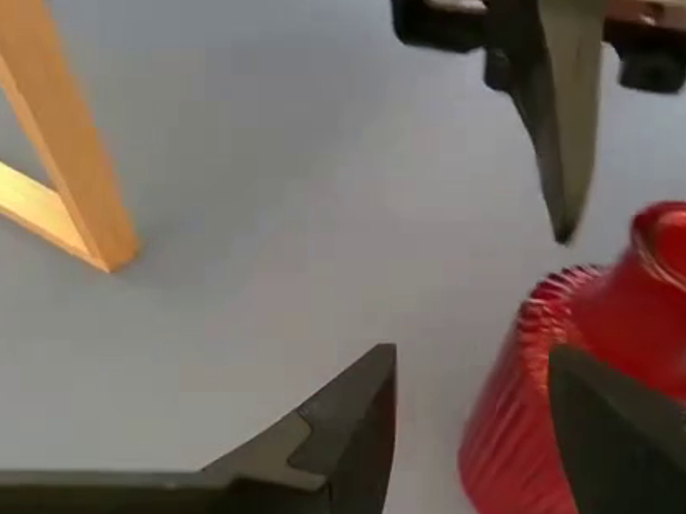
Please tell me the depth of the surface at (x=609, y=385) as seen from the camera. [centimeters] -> 7.9 cm
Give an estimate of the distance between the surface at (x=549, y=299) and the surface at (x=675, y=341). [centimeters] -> 3.2 cm
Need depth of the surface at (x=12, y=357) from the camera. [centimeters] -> 22.7 cm
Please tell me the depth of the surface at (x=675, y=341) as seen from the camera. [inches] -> 4.1 in
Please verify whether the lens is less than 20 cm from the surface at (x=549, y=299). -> yep
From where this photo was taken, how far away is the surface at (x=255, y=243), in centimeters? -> 26.9 cm
